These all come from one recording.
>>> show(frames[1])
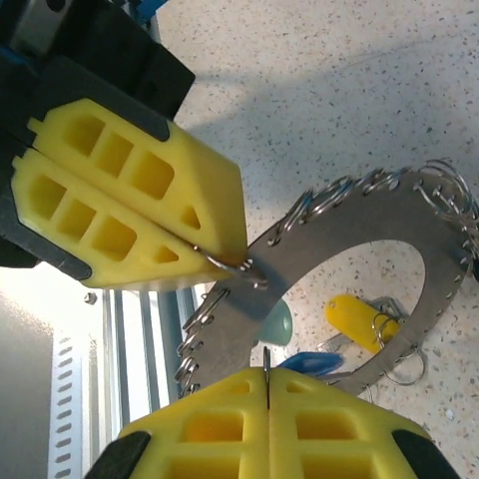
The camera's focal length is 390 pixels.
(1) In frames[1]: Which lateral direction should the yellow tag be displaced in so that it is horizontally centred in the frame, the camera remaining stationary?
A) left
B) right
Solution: A) left
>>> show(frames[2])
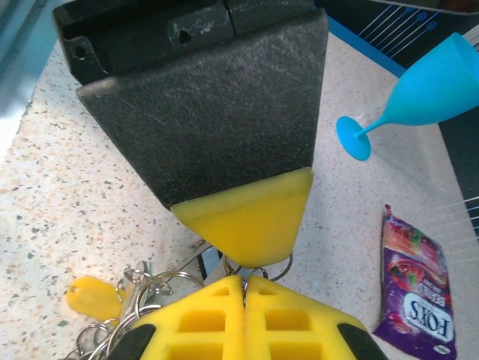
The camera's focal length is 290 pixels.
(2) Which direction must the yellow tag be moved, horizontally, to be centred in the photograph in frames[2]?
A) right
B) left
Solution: A) right
